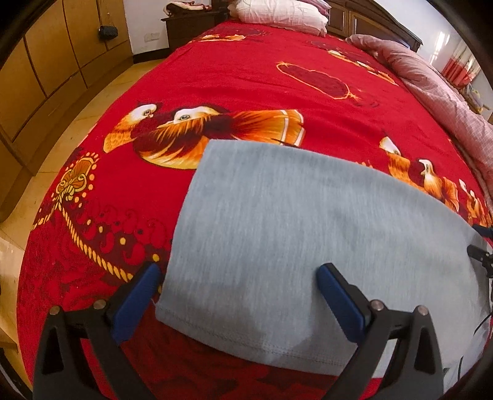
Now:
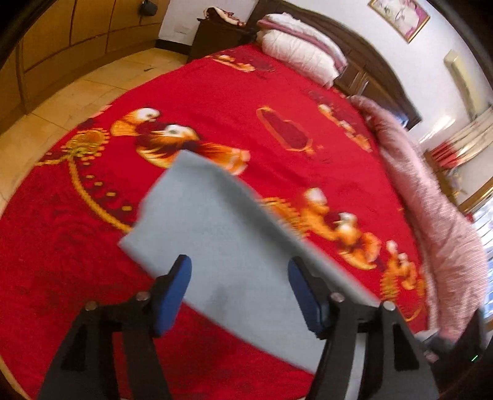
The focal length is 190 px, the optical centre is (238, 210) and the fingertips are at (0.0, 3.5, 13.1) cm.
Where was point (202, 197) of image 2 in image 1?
[271, 193]
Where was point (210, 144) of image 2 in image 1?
[243, 113]
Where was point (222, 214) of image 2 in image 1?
[316, 203]
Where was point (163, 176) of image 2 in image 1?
[194, 180]
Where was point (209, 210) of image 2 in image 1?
[292, 206]
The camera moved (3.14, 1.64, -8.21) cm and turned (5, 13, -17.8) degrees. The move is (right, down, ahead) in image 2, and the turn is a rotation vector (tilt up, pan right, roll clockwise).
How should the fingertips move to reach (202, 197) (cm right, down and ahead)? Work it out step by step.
Match in image 1: (271, 193)
Lens distortion: small
With the camera's turn undone = (271, 193) rotated by (-5, -13, 17.8) degrees = (229, 214)
Shift in x = 229 − 202 = 27 px
Pixels from centre = 229 − 238 = -9 px
Depth = (focal length × move right − pixels from centre × move ahead) ÷ shift = (190 × 3.14 − (-9) × (-8.21)) ÷ 27 = (596.6 − 73.89) ÷ 27 = 522.71 ÷ 27 = 19.4 cm
Right of the camera = (x − centre x) × depth ÷ focal length = (202 − 238) × 19.4 ÷ 190 = -3.7 cm
Down from the camera = (y − centre y) × depth ÷ focal length = (197 − 210) × 19.4 ÷ 190 = -1.3 cm
Offset = (right, down, depth) − fingertips = (-3.7, -1.3, 19.4) − (0.0, 3.5, 13.1) = (-3.7, -4.8, 6.3) cm
Is that point where the fingertips would close? no
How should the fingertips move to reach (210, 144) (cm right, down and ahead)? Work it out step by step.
Match in image 1: (243, 113)
Lens distortion: too large to triangulate
Estimated depth ≈ 24.0 cm
Right of the camera ≈ -3.7 cm
Down from the camera ≈ -8.8 cm
Offset = (right, down, depth) − fingertips = (-3.7, -8.8, 24.0) − (0.0, 3.5, 13.1) = (-3.7, -12.3, 10.9) cm
Is that point where the fingertips would close? no
